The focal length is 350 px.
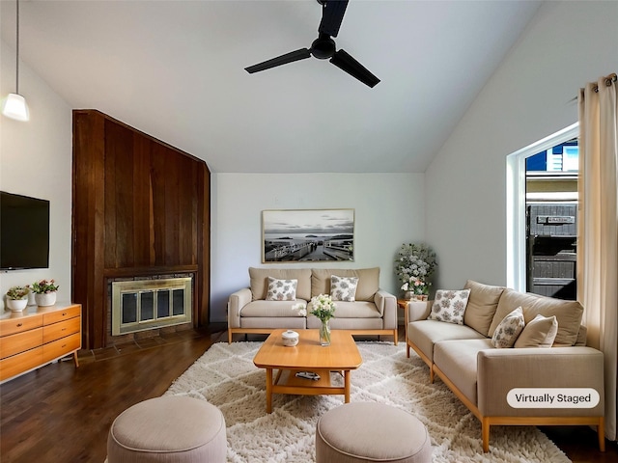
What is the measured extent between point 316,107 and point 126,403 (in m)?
3.53

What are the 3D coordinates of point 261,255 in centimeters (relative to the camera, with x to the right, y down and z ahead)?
(-77, 38, 557)

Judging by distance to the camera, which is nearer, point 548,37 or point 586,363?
point 586,363

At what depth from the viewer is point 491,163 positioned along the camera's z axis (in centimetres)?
371

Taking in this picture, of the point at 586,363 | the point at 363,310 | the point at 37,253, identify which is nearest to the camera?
the point at 586,363

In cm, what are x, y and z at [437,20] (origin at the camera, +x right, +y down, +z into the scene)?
(113, -185, 304)

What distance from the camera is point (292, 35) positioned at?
317cm

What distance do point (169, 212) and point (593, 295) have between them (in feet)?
15.3

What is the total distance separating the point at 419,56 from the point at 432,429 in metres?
3.26

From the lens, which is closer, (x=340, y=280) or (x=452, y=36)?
(x=452, y=36)

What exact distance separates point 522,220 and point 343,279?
92.7 inches

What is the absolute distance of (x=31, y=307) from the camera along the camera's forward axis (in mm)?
3396

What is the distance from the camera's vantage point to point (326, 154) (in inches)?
202

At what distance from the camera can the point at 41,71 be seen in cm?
357

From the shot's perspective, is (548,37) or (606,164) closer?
(606,164)

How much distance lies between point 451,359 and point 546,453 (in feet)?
2.42

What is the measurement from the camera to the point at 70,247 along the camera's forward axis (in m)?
4.01

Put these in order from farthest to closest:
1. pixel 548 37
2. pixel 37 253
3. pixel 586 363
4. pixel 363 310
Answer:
1. pixel 363 310
2. pixel 37 253
3. pixel 548 37
4. pixel 586 363

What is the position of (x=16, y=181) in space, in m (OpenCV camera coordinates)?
(-2.78, -0.47, 3.31)

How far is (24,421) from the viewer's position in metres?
2.47

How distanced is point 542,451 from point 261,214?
14.5 ft

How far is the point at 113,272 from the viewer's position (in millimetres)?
4211

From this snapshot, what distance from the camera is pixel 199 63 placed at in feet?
11.3
